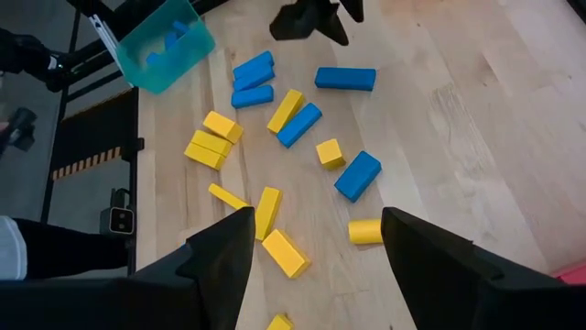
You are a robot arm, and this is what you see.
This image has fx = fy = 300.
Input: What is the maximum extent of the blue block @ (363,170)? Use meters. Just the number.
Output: 0.060
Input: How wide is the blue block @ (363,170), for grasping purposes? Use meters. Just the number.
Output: 0.034
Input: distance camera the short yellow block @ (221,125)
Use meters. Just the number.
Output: 0.490
